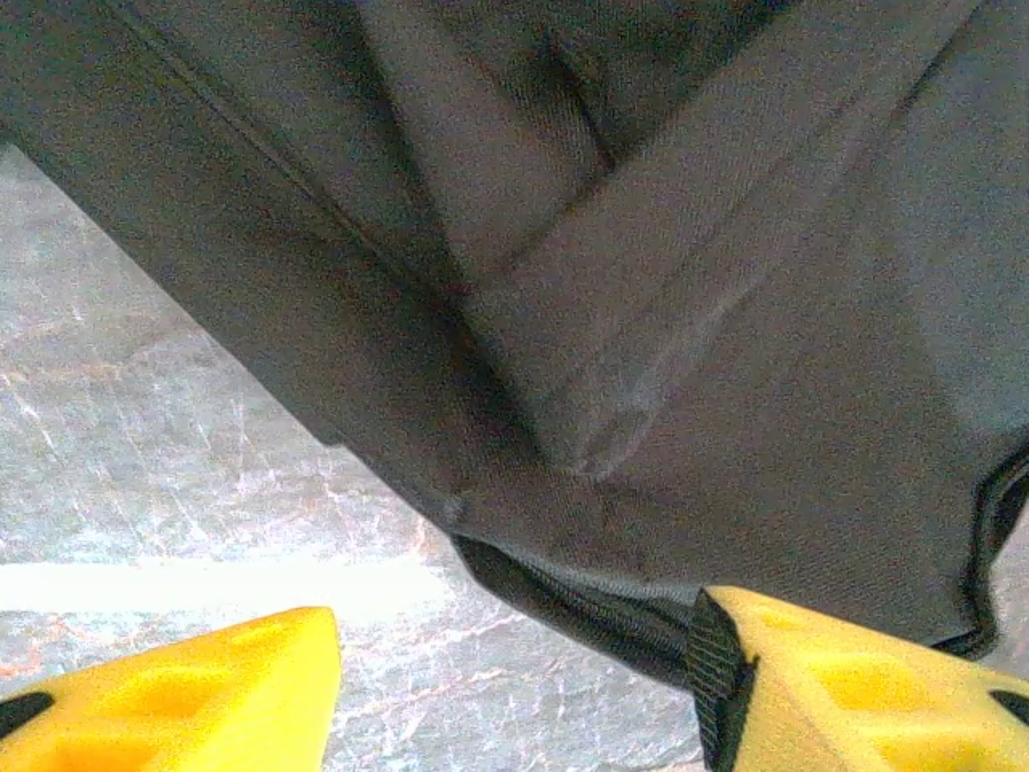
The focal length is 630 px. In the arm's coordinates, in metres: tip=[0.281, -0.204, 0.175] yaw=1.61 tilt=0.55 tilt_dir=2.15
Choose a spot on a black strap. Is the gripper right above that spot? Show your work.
Black strap: at (719, 676)
Going straight down, the gripper lands at: (315, 415)
Error right in the picture ≈ 0.019 m
Error up in the picture ≈ -0.002 m
Picture right, in the arm's axes = (cos(yaw), sin(yaw)) = (cos(1.61), sin(1.61)) = (-0.039, 0.999)
Picture up, in the arm's axes = (-sin(yaw), cos(yaw)) = (-0.999, -0.039)
Move = error right × picture right + error up × picture up = 0.019 × (-0.039, 0.999) + (-0.002) × (-0.999, -0.039) = (0.001, 0.019) m
Target = tip + move = (0.281, -0.204) + (0.001, 0.019) = (0.282, -0.185) m
Length of the move = √(0.001² + 0.019²) = 0.019 m
Lined up (within 0.02 m)? 0.019 < 0.02, so yes
